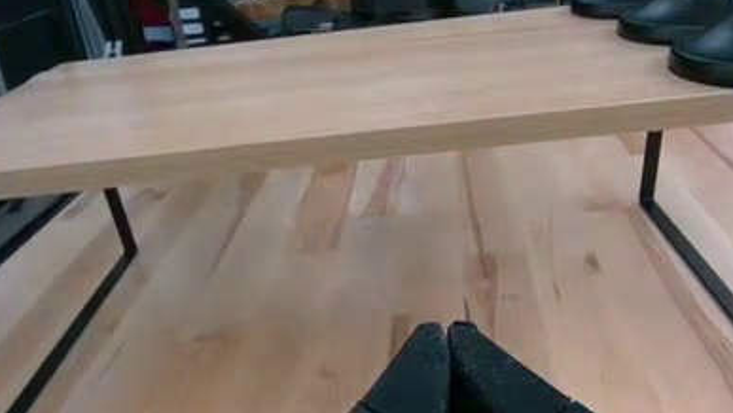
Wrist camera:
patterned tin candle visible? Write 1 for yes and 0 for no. 0
